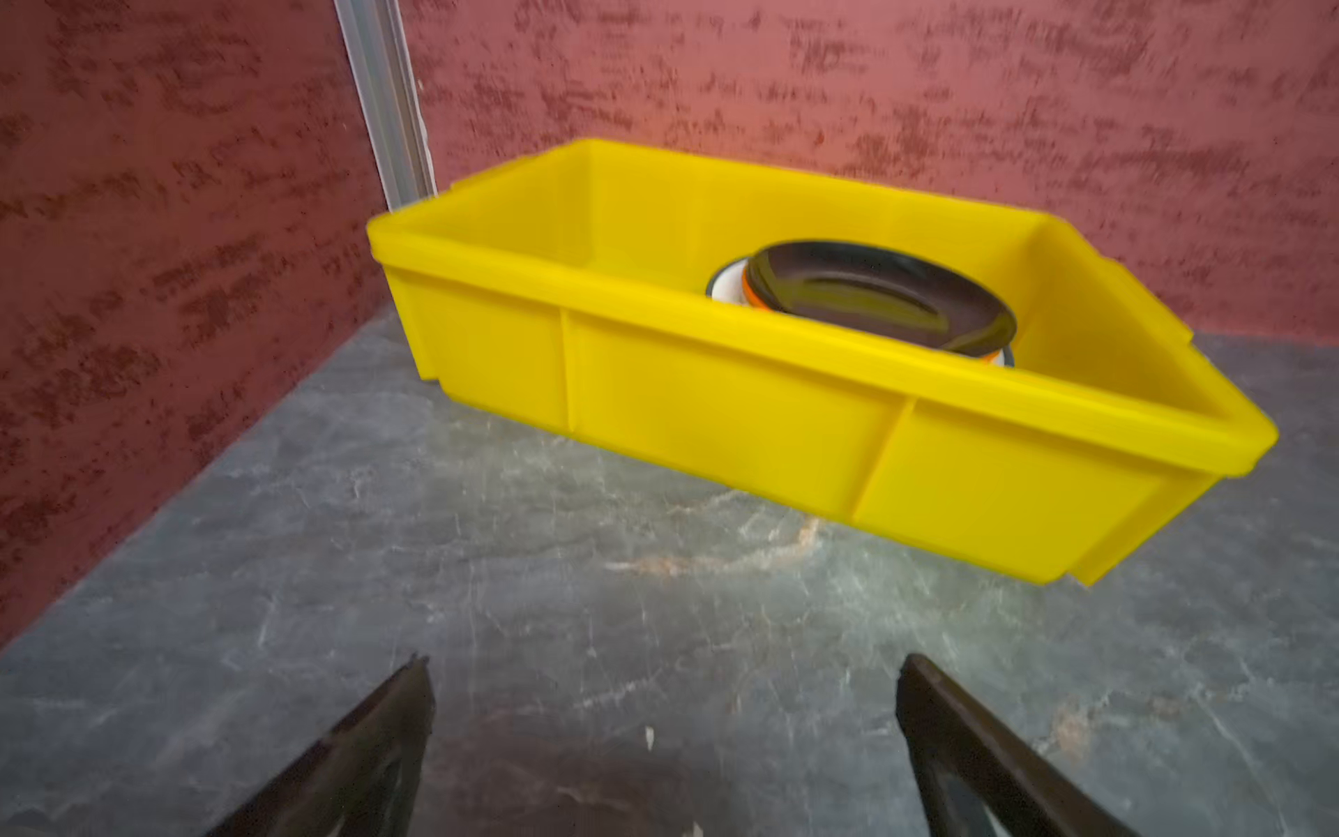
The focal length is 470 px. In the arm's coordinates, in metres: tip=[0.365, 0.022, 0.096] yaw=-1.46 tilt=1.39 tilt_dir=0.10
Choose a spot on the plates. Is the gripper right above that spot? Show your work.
Plates: pixel (880, 298)
Going straight down, the gripper lands at: (639, 829)
Offset right in the picture ≈ 0.143 m
Offset up in the picture ≈ 0.238 m
Picture right, in the arm's axes = (cos(yaw), sin(yaw)) = (cos(-1.46), sin(-1.46)) = (0.111, -0.994)
Picture up, in the arm's axes = (-sin(yaw), cos(yaw)) = (0.994, 0.111)
Move = offset right × picture right + offset up × picture up = 0.143 × (0.111, -0.994) + 0.238 × (0.994, 0.111) = (0.252, -0.116) m
New position = tip + move = (0.365, 0.022) + (0.252, -0.116) = (0.617, -0.094) m
Length of the move = √(0.252² + (-0.116)²) = 0.277 m
Lined up (within 0.02 m)? 0.277 ≥ 0.02, so no
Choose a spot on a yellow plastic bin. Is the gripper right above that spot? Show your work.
Yellow plastic bin: pixel (723, 413)
Going straight down, the gripper lands at: (639, 829)
Offset right in the picture ≈ 0.031 m
Offset up in the picture ≈ 0.129 m
Picture right, in the arm's axes = (cos(yaw), sin(yaw)) = (cos(-1.46), sin(-1.46)) = (0.111, -0.994)
Picture up, in the arm's axes = (-sin(yaw), cos(yaw)) = (0.994, 0.111)
Move = offset right × picture right + offset up × picture up = 0.031 × (0.111, -0.994) + 0.129 × (0.994, 0.111) = (0.132, -0.016) m
New position = tip + move = (0.365, 0.022) + (0.132, -0.016) = (0.497, 0.006) m
Length of the move = √(0.132² + (-0.016)²) = 0.133 m
Lined up (within 0.02 m)? 0.133 ≥ 0.02, so no
